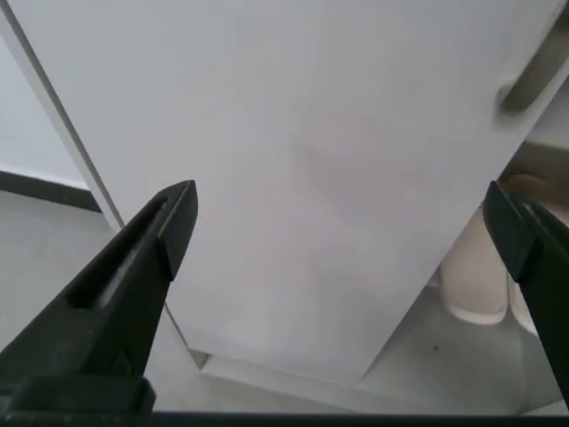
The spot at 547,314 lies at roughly 8.8 cm from the camera.
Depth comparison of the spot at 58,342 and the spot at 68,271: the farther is the spot at 68,271.
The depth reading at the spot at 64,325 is 7.4 cm.
